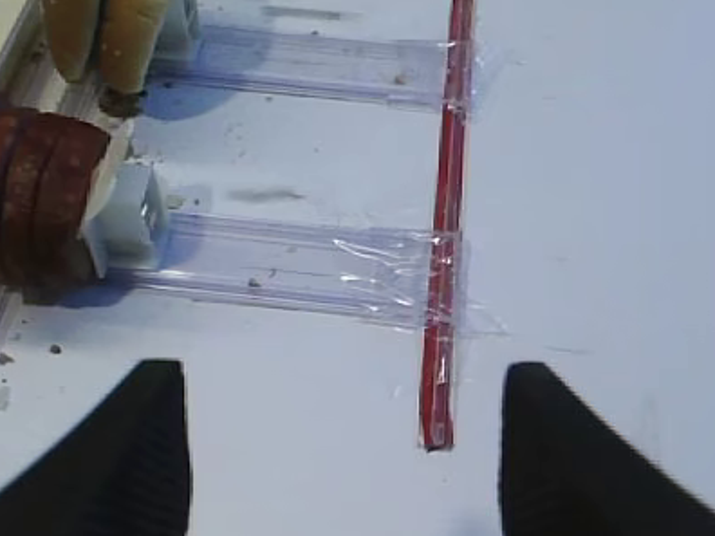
- which is nearer, the spot at pixel x=629, y=132 or the spot at pixel x=139, y=307
a. the spot at pixel x=629, y=132 b. the spot at pixel x=139, y=307
- b. the spot at pixel x=139, y=307
- which is nearer, the spot at pixel x=380, y=495 or the spot at pixel x=73, y=103
a. the spot at pixel x=73, y=103 b. the spot at pixel x=380, y=495
- b. the spot at pixel x=380, y=495
- What is the distance between the camera and the spot at pixel x=482, y=383?
a. 29 cm b. 124 cm c. 60 cm
- a. 29 cm
- the camera and the spot at pixel x=2, y=305 more than 45 cm apart?
a. No b. Yes
- a. No
- Estimate depth: the spot at pixel x=89, y=318.
a. 30 cm b. 53 cm
- a. 30 cm
